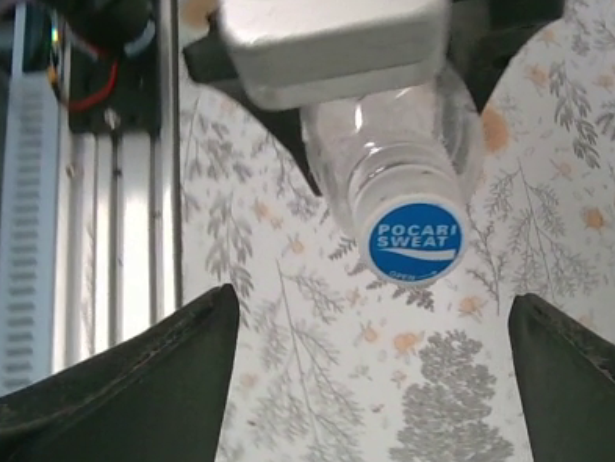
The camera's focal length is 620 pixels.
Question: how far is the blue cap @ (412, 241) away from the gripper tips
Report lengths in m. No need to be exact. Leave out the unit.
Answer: 0.02

